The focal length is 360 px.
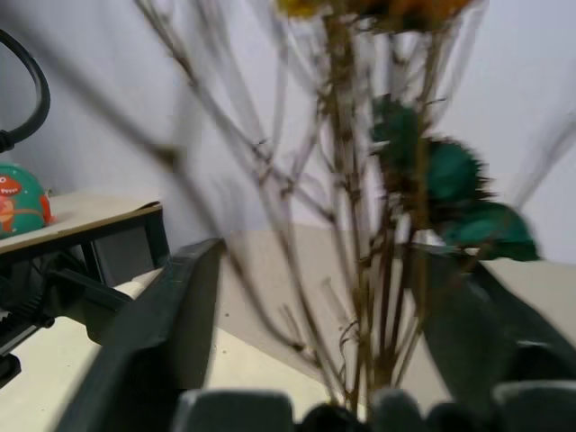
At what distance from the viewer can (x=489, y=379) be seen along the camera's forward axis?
2.80 inches

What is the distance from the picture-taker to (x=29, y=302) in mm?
187

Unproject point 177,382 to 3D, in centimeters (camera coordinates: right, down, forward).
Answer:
(-2.0, 3.2, 6.8)

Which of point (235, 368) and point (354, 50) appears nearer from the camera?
point (354, 50)

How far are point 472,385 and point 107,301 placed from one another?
0.162 metres

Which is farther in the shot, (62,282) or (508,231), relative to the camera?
(62,282)

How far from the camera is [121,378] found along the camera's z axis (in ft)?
0.185

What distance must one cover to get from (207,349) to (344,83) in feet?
0.261

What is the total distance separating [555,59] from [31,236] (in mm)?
1120

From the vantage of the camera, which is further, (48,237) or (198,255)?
(48,237)

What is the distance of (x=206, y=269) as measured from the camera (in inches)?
3.49

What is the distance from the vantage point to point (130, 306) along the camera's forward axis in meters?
0.070

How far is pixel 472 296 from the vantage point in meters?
0.077

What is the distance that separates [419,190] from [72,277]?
0.171 metres

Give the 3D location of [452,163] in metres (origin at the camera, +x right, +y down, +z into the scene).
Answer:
(0.043, -0.013, 0.091)

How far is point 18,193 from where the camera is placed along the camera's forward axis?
2.971ft

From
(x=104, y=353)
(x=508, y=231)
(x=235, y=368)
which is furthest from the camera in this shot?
(x=235, y=368)

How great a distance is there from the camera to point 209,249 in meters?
0.093

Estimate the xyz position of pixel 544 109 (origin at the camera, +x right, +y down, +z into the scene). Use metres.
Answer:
(0.356, -0.145, 0.477)

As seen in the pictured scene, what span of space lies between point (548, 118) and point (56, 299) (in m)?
0.589

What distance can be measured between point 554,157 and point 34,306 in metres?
0.600

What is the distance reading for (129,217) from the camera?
1049 mm

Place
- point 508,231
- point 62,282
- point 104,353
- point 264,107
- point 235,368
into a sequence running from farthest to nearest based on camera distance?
point 264,107 > point 235,368 > point 62,282 > point 508,231 > point 104,353
